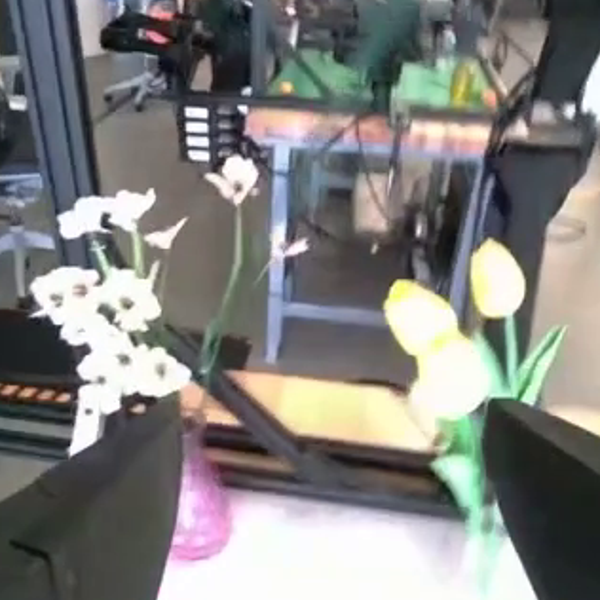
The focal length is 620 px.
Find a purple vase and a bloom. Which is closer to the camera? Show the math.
Purple vase: at (202, 521), depth ≈ 54.5 cm
Bloom: at (498, 278), depth ≈ 39.5 cm
Compare the depths: 39.5 < 54.5
Answer: bloom
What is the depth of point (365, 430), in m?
0.69
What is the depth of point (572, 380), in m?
2.07
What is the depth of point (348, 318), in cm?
209.7
